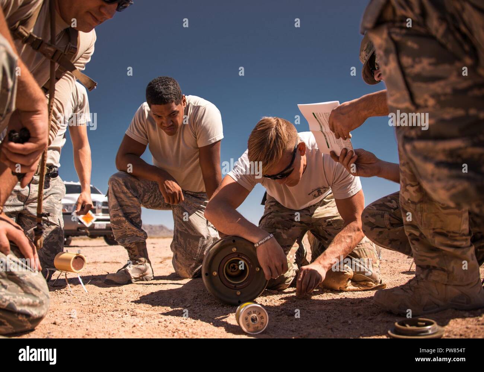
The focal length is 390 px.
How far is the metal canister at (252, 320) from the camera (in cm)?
222.5
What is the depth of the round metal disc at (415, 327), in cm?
178.9
